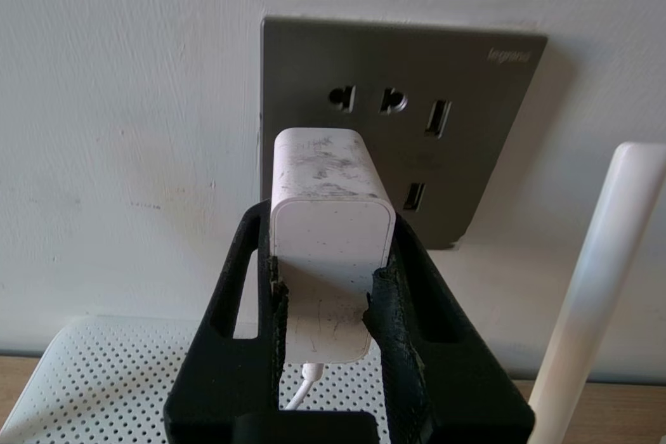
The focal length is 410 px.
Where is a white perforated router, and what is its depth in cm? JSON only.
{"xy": [333, 216], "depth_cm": 9.8}
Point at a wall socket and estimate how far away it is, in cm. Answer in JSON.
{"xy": [420, 86], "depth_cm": 13.7}
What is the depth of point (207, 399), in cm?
7.2
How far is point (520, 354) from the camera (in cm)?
25.0
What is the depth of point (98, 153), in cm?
16.1
